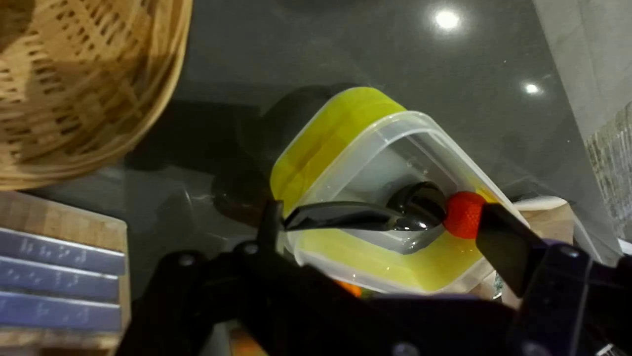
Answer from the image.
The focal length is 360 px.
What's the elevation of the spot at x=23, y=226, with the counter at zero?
Approx. 3.2 centimetres
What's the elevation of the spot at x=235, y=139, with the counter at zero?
Approx. 0.0 centimetres
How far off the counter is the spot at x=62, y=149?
Approx. 6.5 centimetres
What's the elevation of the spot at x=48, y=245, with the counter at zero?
Approx. 4.1 centimetres
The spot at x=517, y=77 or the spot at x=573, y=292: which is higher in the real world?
The spot at x=573, y=292
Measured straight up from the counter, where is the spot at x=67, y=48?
Approx. 3.0 centimetres
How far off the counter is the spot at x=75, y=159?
Approx. 7.1 centimetres
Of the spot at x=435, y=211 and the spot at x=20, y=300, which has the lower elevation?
The spot at x=435, y=211
